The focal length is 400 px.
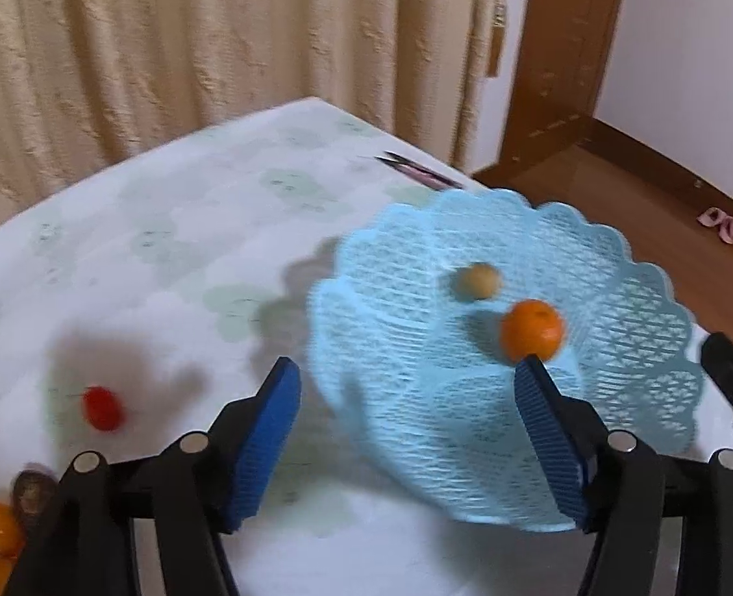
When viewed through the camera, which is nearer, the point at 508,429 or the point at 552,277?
the point at 508,429

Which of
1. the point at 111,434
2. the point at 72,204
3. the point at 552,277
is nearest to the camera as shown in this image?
the point at 111,434

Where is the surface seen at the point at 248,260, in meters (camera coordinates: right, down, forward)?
(-0.089, -0.027, 0.293)

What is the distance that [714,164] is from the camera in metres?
1.43

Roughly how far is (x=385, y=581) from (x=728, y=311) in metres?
1.83

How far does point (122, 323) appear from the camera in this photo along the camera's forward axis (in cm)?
25.1

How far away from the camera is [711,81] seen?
1214mm

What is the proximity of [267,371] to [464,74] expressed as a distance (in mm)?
868

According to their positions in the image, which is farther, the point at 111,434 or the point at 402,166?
the point at 402,166

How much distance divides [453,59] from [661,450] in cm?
87.8

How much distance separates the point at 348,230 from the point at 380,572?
24.2cm

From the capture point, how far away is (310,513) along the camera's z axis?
177mm

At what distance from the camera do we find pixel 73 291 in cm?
26.9

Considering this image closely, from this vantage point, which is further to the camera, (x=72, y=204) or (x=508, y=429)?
(x=72, y=204)

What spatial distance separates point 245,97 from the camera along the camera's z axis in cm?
67.5

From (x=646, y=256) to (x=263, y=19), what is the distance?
1.64 meters

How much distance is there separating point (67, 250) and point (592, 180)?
2.13 meters

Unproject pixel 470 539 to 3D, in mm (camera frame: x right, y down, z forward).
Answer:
(47, 120, 165)

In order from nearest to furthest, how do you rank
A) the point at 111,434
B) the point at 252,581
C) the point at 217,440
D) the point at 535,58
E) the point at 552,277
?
the point at 217,440, the point at 252,581, the point at 111,434, the point at 552,277, the point at 535,58

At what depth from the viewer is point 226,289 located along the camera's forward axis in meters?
0.27

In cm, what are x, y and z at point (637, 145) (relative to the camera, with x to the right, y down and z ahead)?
(153.9, -84.9, 176.8)

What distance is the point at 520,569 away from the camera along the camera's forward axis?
152mm

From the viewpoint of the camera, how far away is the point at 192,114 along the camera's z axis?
578mm
